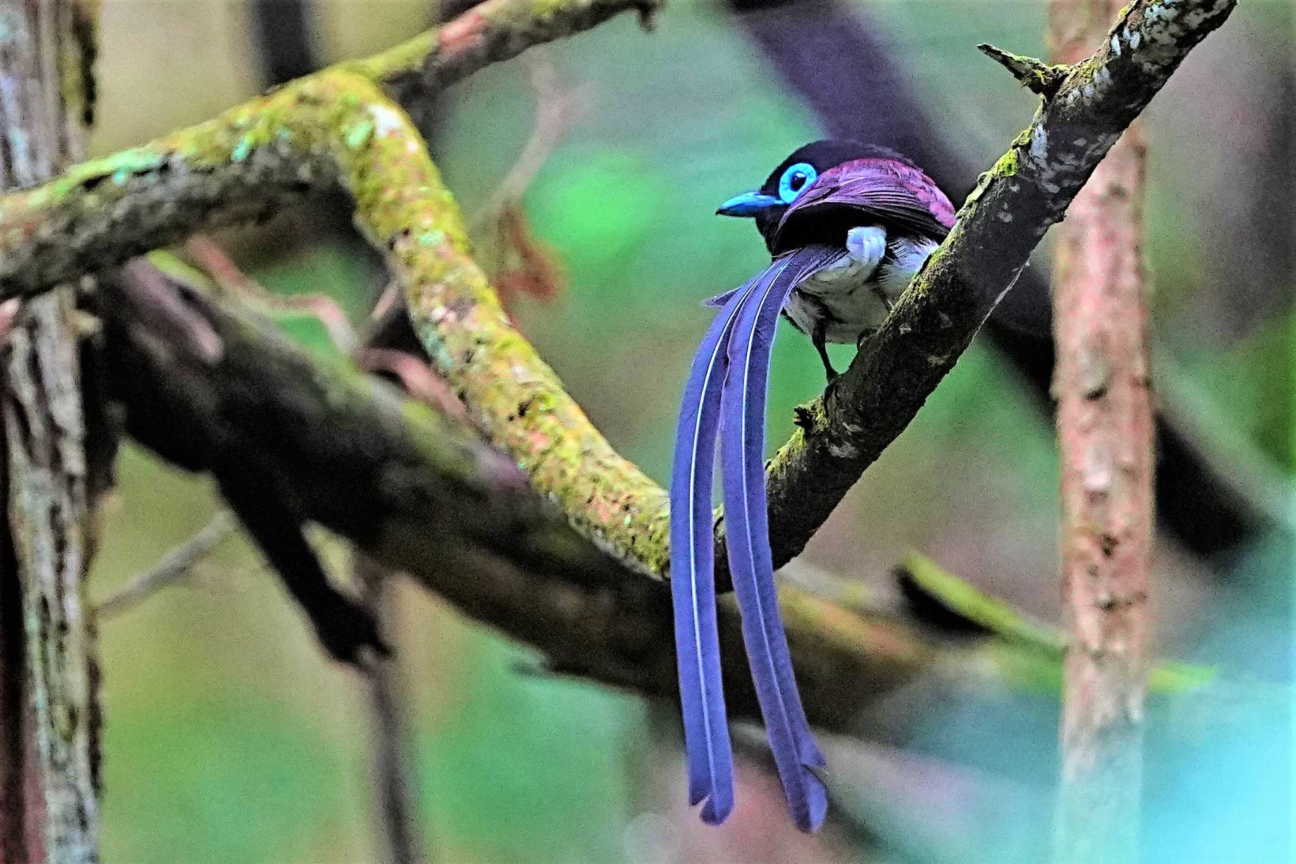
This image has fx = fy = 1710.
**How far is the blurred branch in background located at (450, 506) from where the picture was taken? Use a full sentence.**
The range from the camera to the blurred branch in background located at (450, 506) is 102.9 centimeters.

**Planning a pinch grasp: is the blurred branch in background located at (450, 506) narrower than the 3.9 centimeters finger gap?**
Nope

